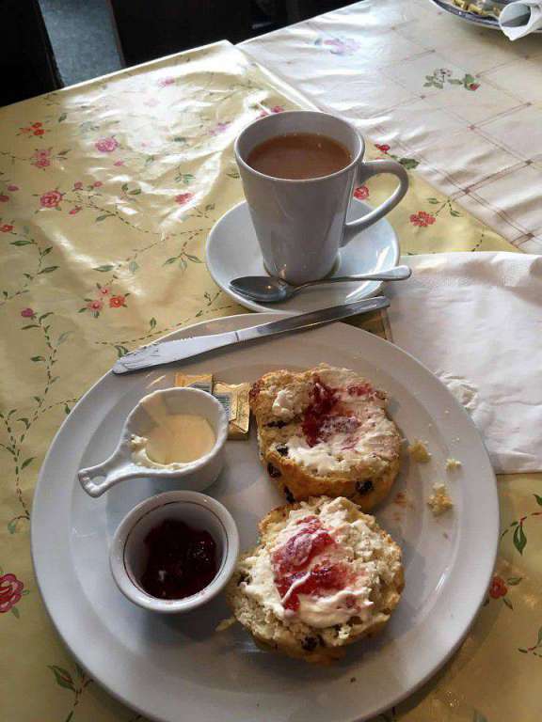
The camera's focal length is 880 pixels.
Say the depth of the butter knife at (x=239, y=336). roughly 58.3cm
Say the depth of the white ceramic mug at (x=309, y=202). roughly 57.8cm
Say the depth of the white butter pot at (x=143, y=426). roughly 52.8cm
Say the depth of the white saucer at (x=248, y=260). roughly 65.5cm
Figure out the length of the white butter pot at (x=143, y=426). roughly 9.4cm
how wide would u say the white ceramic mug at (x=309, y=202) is roughly 10.2cm
